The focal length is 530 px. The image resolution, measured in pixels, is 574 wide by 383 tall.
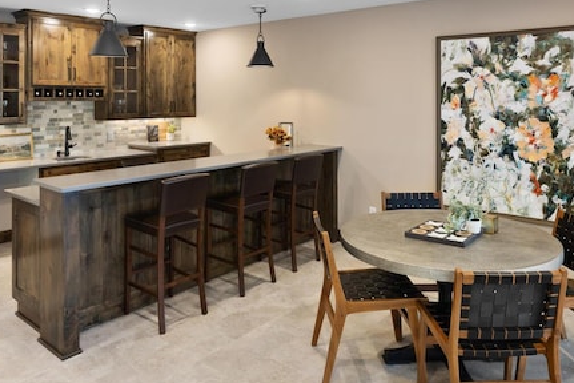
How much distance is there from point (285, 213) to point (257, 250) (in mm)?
812

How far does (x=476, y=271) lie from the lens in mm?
2364

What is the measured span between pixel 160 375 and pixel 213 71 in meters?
4.55

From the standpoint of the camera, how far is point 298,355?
10.4 ft

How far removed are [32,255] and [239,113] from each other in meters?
3.53

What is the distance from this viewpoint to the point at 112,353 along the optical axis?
3218 millimetres

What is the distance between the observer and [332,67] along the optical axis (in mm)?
5490

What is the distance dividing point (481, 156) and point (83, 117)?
443cm

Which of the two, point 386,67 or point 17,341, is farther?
point 386,67

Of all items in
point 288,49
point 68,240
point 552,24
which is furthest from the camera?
point 288,49

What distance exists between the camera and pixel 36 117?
5715mm

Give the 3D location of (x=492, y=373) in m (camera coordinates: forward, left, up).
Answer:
(3.00, -1.15, -1.02)

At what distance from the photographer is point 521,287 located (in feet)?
7.15

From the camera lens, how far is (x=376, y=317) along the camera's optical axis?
3695mm

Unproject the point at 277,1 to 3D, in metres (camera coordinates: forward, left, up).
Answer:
(4.82, 0.09, 1.76)

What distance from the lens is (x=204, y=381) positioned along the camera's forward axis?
2.90 metres

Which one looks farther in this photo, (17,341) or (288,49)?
(288,49)

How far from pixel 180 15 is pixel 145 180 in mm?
2710

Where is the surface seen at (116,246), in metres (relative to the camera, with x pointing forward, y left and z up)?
(3.73, 1.20, -0.39)

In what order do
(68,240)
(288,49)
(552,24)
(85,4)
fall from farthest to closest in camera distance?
(288,49)
(85,4)
(552,24)
(68,240)

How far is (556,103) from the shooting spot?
4.08 metres

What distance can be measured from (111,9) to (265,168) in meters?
2.48

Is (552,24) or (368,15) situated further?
(368,15)
